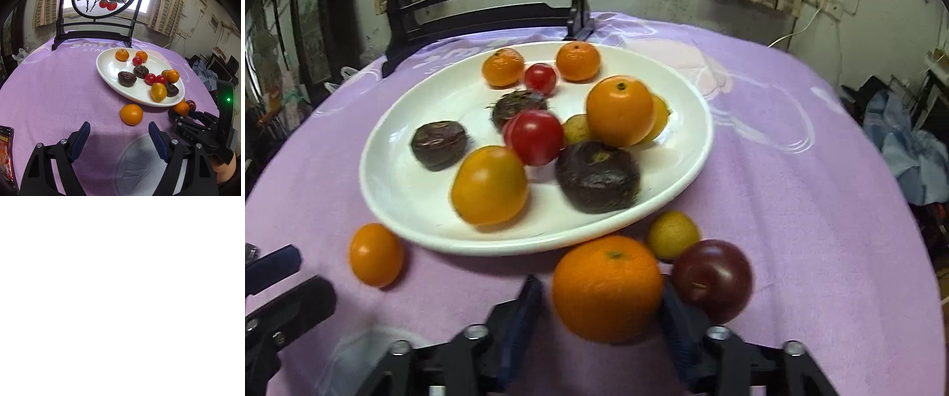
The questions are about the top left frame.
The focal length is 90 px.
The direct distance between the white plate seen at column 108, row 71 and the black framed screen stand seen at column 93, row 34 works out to 26 cm.
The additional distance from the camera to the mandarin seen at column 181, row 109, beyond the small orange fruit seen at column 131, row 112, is 2 cm.
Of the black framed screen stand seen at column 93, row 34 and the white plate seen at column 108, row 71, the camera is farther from the black framed screen stand.
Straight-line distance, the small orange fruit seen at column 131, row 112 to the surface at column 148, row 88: 10 cm.
